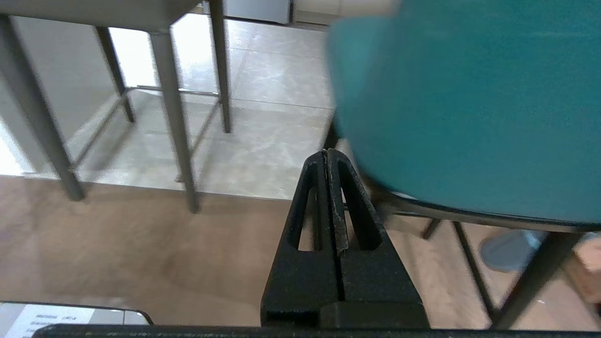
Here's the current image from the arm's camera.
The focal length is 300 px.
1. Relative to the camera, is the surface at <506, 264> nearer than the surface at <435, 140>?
no
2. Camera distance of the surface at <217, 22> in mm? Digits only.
930
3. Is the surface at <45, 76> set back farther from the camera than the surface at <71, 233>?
yes
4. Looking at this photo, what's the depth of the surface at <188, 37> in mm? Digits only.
1954
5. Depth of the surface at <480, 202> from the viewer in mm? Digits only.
294
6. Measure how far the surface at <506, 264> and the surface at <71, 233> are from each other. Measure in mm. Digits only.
1261
